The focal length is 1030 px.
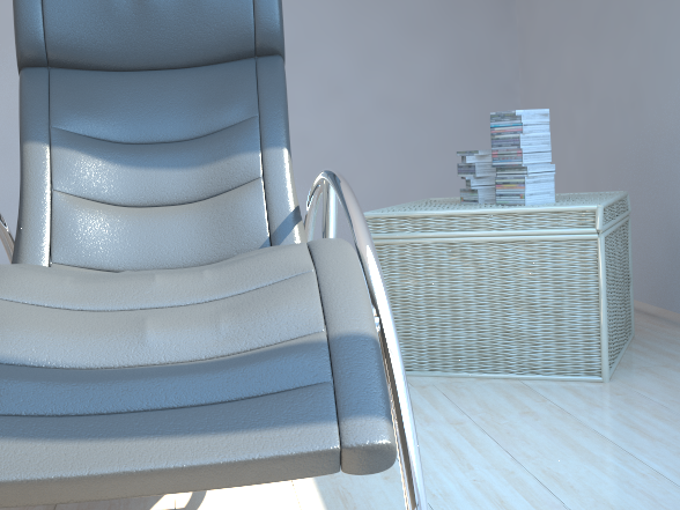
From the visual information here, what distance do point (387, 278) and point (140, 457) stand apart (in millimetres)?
1987

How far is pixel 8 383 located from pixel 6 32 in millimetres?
4020

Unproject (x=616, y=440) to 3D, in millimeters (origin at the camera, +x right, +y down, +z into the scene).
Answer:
(642, 429, 2408)

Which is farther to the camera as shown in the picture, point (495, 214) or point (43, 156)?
point (495, 214)

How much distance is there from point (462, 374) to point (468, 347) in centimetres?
9

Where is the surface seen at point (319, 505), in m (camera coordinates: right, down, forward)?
(-0.04, 0.50, 2.06)

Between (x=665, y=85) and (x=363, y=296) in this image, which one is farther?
(x=665, y=85)

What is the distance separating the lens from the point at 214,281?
167 centimetres

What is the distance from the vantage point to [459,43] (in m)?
5.32

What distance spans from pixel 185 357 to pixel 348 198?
582 mm

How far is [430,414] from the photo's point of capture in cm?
272

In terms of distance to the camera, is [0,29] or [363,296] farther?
[0,29]

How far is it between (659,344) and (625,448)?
1.22 metres

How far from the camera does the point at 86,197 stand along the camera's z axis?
2.50 metres

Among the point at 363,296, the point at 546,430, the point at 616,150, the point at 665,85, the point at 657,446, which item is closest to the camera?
the point at 363,296

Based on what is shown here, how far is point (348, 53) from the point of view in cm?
524

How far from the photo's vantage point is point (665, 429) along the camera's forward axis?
2474 millimetres

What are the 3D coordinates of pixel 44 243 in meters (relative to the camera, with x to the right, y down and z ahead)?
(-0.69, -0.03, 2.39)

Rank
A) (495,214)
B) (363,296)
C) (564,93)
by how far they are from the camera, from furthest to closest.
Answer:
(564,93) → (495,214) → (363,296)

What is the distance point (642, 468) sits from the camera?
7.19ft

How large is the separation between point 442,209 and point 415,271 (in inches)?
8.2

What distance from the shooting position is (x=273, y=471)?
1.26 meters

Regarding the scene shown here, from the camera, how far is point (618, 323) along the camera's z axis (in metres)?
3.29
